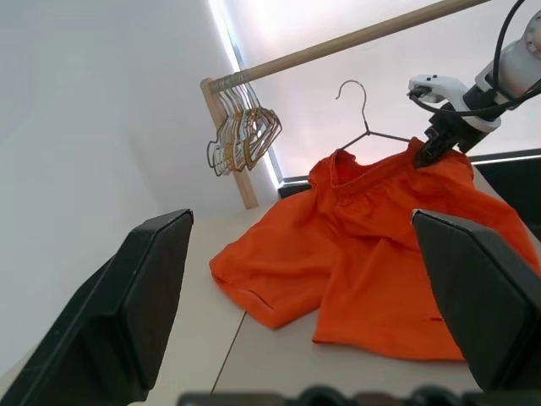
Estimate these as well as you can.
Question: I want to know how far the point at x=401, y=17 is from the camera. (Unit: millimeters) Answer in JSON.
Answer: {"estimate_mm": 600}

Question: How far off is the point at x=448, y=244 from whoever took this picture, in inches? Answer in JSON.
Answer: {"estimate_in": 3.4}

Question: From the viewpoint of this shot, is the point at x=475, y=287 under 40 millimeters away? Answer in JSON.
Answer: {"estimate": false}

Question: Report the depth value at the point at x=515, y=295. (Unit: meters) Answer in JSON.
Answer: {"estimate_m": 0.063}

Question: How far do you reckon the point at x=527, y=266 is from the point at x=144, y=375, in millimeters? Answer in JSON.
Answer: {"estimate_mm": 83}

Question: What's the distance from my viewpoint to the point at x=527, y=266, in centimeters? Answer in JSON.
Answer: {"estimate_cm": 6.8}

